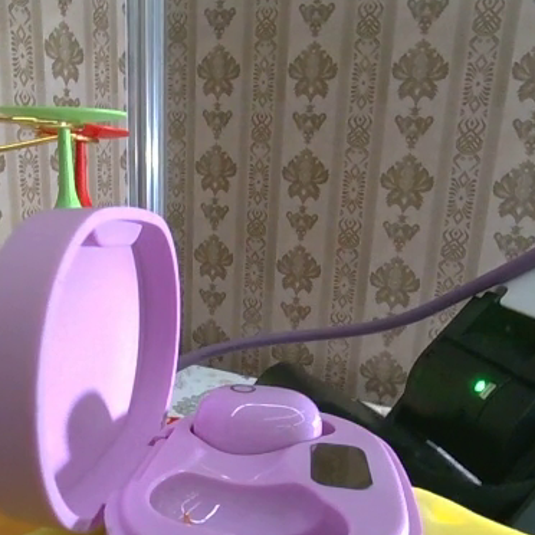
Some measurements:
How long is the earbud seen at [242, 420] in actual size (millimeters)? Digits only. 20
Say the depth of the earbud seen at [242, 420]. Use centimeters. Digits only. 8.7
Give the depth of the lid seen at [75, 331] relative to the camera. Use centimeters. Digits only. 7.9
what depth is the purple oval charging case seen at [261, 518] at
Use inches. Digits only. 2.8
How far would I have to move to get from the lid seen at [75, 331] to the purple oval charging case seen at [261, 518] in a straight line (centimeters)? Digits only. 3.6
